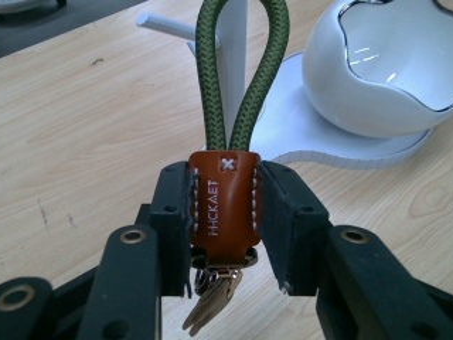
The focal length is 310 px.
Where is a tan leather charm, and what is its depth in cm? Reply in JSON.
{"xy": [225, 190], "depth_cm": 9.7}
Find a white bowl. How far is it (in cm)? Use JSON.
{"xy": [391, 60], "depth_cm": 29.4}
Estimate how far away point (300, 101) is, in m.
0.31
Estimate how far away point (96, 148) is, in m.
0.31
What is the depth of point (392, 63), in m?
0.29
